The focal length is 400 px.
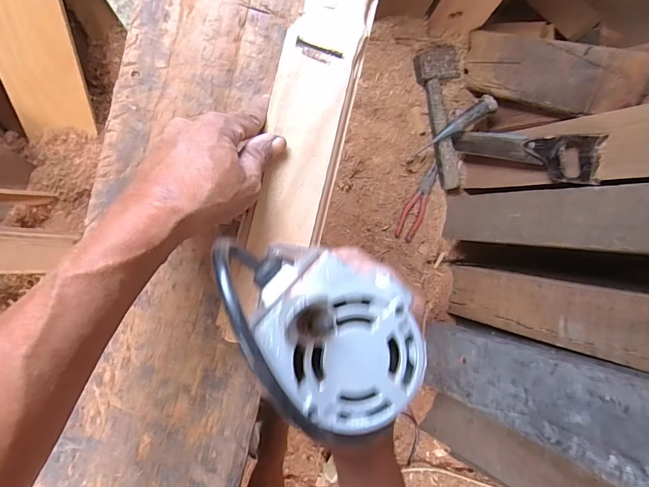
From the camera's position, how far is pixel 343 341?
0.586ft

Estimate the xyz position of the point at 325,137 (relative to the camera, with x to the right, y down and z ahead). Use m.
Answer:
(0.001, -0.091, 0.347)

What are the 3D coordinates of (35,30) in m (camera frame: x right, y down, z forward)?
(-0.415, -0.306, 0.587)

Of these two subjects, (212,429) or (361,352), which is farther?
(212,429)

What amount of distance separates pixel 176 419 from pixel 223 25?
1.181ft

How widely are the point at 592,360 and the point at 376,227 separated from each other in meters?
0.515

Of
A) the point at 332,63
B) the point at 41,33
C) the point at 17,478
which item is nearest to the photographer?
the point at 17,478

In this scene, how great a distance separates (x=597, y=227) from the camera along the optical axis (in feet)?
2.180

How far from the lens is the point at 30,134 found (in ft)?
2.258

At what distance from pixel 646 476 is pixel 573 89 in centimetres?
67.2

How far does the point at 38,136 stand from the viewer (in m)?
0.693

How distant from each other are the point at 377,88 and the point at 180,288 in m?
0.759

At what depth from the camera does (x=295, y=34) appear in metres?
0.344

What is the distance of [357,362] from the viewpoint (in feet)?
0.592

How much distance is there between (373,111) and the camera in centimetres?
95.8

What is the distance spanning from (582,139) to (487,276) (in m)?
0.337

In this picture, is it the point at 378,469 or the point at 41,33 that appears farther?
the point at 41,33

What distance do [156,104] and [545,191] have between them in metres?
0.678

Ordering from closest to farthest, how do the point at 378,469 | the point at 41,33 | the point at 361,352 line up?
the point at 361,352 → the point at 378,469 → the point at 41,33

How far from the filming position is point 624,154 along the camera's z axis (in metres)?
0.671

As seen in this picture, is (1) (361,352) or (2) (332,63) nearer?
(1) (361,352)

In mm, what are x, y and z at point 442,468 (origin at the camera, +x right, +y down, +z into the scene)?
(301, 571, 1018)

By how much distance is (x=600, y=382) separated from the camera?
0.604 m
